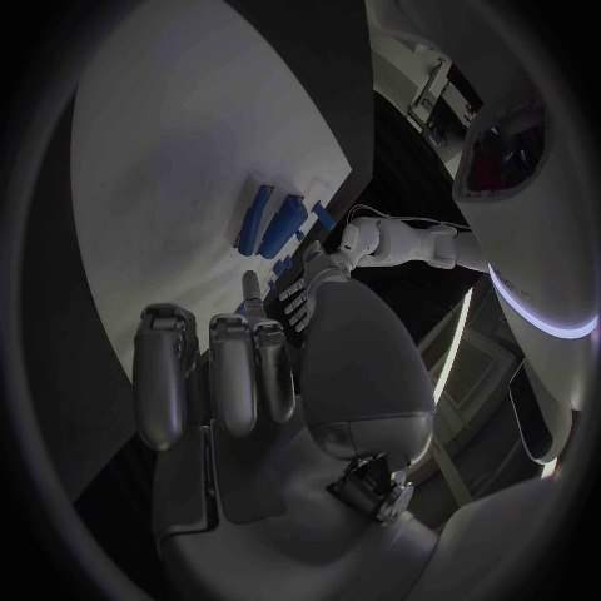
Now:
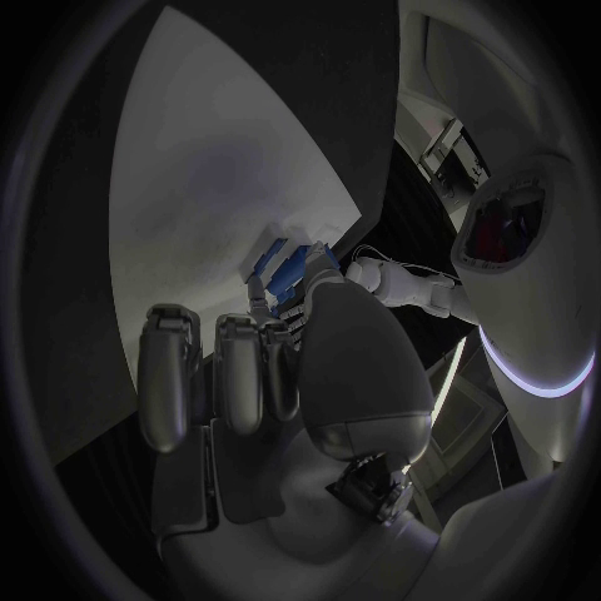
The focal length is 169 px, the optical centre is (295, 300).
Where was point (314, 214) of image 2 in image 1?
[300, 163]
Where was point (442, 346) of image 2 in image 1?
[449, 299]
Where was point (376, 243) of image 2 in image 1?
[371, 201]
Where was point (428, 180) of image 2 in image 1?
[420, 131]
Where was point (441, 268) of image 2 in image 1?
[442, 218]
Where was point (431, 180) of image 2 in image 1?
[422, 131]
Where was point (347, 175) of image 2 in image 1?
[330, 116]
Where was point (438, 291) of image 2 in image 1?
[441, 241]
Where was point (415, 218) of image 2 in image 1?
[409, 171]
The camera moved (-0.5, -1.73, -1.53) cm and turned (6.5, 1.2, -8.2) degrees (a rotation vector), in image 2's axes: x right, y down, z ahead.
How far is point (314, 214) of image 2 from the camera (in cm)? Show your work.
Same point in image 1: (300, 163)
Lens distortion: too large to triangulate
Depth by eye ≈ 18.9 cm
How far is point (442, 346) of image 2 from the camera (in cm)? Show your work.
Same point in image 1: (449, 299)
Lens distortion: too large to triangulate
Depth by eye ≈ 111.4 cm
